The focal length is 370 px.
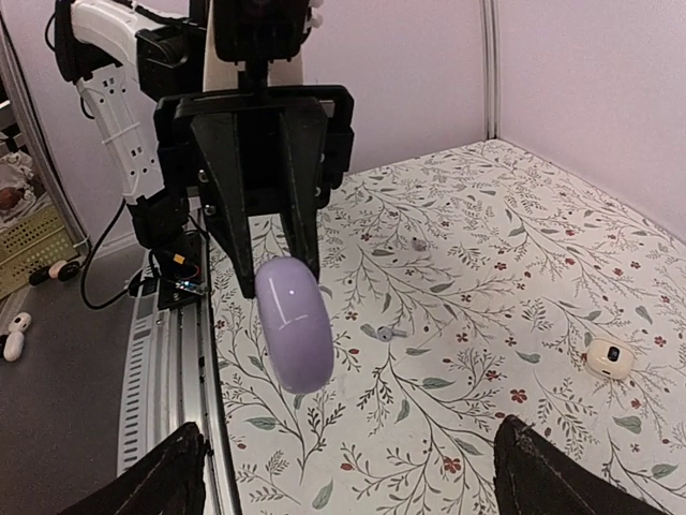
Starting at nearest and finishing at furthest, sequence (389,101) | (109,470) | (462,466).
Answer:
(462,466) → (109,470) → (389,101)

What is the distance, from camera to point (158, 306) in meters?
0.487

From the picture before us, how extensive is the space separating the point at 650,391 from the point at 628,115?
1.561ft

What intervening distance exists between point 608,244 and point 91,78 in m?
0.750

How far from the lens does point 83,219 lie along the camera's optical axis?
649 mm

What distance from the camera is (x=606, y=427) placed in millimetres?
253

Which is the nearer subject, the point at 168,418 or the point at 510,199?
the point at 168,418

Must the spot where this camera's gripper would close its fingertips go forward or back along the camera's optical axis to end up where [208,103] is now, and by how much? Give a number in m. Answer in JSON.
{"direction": "forward", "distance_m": 0.057}

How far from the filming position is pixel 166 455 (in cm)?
7.1

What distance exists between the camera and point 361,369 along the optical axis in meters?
0.368

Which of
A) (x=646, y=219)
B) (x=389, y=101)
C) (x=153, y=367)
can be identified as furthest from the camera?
(x=389, y=101)

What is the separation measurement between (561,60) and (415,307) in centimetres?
58.9

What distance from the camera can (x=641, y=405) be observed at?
10.11 inches

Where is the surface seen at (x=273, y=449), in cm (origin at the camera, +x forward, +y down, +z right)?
(30.5, 18.1, -6.5)

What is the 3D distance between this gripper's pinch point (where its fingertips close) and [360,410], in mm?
255

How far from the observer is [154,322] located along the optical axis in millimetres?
470

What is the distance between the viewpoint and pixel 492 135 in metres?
0.871

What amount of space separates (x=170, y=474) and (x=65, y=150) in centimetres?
76.0

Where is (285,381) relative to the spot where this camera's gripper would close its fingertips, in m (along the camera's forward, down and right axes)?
(0.017, -0.012, -0.020)

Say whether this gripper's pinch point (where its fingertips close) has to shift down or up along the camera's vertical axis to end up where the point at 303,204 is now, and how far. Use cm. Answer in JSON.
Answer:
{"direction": "up", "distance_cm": 7.2}

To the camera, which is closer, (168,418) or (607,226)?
(168,418)

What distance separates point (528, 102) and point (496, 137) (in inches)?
6.53

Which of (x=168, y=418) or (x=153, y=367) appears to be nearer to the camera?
(x=168, y=418)

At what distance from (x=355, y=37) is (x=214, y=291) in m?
0.560

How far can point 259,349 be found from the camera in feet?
1.345

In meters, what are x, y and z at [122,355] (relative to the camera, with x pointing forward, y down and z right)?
(0.424, 0.137, -0.302)

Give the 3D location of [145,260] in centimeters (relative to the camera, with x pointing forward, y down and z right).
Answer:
(61.2, 0.9, -36.9)
